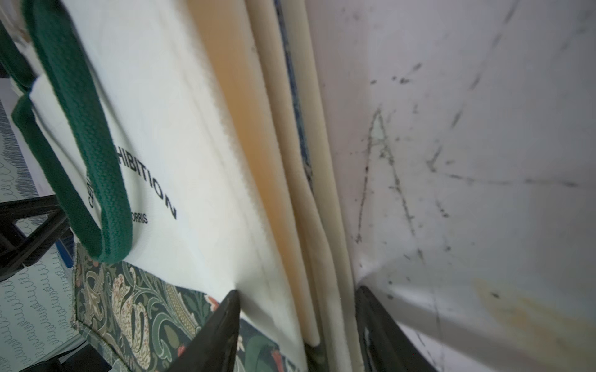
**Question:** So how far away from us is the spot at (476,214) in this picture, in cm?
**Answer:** 6.5 centimetres from the camera.

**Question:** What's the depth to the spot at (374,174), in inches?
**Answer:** The spot at (374,174) sits about 3.0 inches away.

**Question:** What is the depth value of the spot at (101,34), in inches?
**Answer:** About 3.1 inches from the camera.

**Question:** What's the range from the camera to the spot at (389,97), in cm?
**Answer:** Depth: 6.7 centimetres.

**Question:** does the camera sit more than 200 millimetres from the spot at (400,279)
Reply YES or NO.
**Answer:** NO

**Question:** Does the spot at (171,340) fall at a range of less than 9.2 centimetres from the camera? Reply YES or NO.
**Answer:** NO

